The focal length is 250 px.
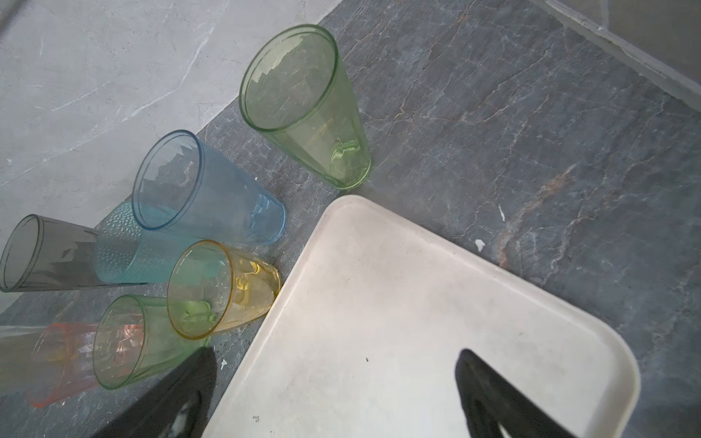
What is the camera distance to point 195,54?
364 millimetres

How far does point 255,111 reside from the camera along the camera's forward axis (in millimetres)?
195

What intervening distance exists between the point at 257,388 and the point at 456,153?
0.320 m

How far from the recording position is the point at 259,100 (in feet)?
0.655

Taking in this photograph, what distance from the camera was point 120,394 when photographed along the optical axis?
1.179 feet

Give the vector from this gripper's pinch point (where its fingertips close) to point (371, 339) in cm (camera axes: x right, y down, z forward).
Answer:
(3.2, 6.0, 14.8)

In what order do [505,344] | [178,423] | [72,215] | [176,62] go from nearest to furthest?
[178,423] < [505,344] < [176,62] < [72,215]

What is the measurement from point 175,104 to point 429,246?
0.441 m

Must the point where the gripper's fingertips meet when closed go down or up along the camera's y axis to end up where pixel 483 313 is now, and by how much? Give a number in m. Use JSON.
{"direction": "down", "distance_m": 0.026}

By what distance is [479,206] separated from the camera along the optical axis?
23.4cm

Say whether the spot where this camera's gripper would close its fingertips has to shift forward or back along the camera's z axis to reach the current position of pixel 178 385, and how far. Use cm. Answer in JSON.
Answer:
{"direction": "back", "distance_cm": 2.0}

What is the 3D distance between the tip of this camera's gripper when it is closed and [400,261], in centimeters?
16.8

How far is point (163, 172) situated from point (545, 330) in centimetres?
35.3

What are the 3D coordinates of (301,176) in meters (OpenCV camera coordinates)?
(-0.048, -0.053, 0.326)

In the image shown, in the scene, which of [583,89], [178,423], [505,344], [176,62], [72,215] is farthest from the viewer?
[72,215]

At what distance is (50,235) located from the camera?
27.9 centimetres

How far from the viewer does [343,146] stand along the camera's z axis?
0.690ft

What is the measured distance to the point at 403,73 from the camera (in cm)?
30.2

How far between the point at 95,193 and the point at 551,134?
27.26 inches

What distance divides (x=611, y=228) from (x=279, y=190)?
1.085ft

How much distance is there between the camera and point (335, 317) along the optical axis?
0.859ft

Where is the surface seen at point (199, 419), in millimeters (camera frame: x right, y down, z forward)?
(-48, 65, 85)

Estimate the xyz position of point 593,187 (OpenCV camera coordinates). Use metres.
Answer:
(0.214, -0.025, 0.204)

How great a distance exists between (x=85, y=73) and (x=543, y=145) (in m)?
0.549

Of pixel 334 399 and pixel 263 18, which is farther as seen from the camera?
pixel 263 18

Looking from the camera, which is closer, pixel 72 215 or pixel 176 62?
pixel 176 62
